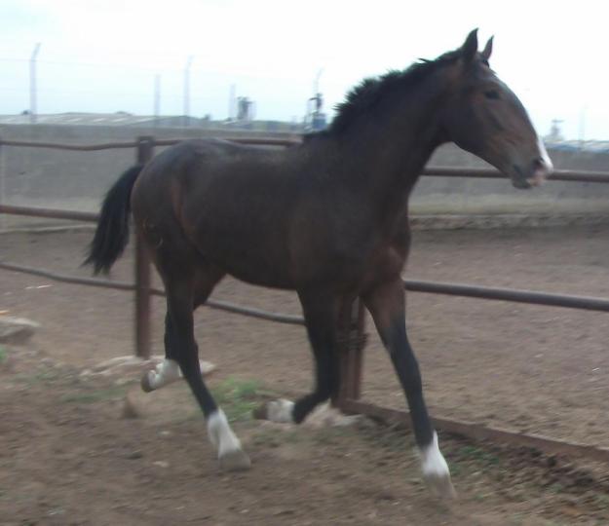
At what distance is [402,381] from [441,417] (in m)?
0.85

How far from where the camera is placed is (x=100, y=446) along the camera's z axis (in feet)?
13.3

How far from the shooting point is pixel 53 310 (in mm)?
7449

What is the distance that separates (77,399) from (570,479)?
105 inches

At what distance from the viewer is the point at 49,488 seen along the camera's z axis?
11.4 ft

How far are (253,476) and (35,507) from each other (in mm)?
907

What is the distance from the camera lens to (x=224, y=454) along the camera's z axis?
372 centimetres

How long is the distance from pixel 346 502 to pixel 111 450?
1.23 metres

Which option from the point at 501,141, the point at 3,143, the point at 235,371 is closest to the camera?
the point at 501,141

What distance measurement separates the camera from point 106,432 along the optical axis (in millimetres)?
4246

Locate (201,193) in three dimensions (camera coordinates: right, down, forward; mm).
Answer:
(-475, -320, 3938)

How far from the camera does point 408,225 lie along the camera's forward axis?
3.66 metres

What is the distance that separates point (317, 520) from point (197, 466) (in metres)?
0.79

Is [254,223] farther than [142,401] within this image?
No

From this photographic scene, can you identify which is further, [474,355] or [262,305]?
[262,305]

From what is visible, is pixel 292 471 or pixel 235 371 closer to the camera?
pixel 292 471

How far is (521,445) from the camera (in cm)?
385

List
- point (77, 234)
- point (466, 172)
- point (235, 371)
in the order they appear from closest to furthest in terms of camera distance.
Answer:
point (466, 172)
point (235, 371)
point (77, 234)

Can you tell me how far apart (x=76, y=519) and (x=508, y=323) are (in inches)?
163

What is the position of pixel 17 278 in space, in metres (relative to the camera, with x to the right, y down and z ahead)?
(-2.91, 0.15, 8.66)

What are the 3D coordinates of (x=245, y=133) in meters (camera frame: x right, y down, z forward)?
(-0.85, -1.85, 12.26)

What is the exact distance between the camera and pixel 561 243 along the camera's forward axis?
10922mm

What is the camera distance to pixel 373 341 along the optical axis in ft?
20.9
